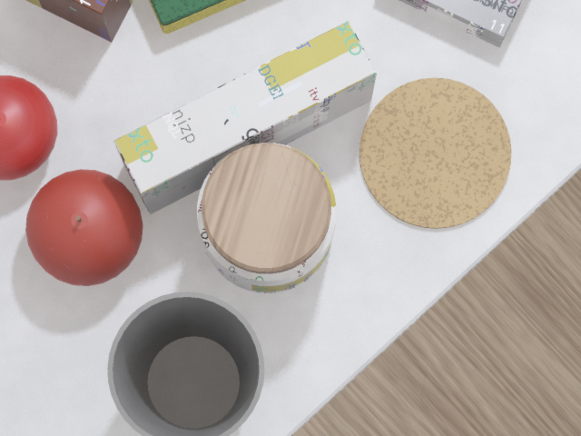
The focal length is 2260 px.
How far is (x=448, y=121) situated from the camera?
1404mm

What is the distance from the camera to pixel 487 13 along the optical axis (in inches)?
54.67

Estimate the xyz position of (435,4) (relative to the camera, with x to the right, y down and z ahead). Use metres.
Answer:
(0.089, -0.132, 1.389)

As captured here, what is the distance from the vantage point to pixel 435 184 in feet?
4.59

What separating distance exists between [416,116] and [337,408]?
0.69m

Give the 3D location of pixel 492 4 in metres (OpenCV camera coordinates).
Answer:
(0.124, -0.132, 1.390)

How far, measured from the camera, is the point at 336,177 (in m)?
1.40

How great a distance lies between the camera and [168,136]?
1.32 metres

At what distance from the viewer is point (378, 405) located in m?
2.05

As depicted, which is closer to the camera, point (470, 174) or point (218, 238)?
point (218, 238)

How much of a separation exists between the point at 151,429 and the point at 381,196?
217 mm

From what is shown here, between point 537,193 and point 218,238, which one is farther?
point 537,193

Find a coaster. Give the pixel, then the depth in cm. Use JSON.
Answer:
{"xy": [435, 153], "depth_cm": 140.1}

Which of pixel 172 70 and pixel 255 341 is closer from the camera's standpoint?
pixel 255 341

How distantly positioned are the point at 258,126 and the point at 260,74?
3.1cm

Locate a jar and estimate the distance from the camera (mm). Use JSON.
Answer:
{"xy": [267, 217], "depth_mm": 1304}

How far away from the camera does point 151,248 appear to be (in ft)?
4.58

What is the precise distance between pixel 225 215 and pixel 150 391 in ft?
0.46

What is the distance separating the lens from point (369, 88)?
1363 mm
